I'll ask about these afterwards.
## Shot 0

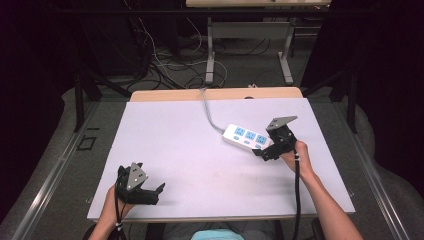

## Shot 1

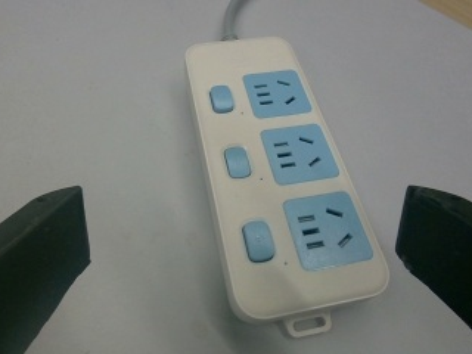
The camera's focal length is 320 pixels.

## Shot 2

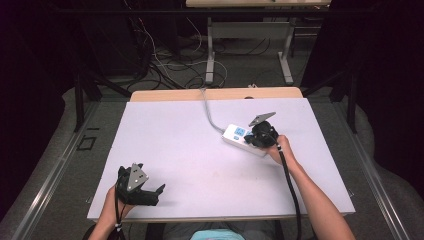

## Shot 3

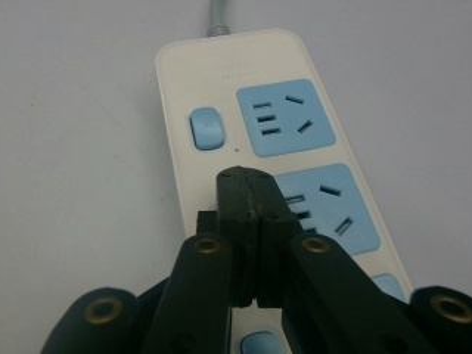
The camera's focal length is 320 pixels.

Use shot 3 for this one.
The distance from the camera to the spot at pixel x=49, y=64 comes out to 7in.
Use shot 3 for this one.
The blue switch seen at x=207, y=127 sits 5in from the camera.
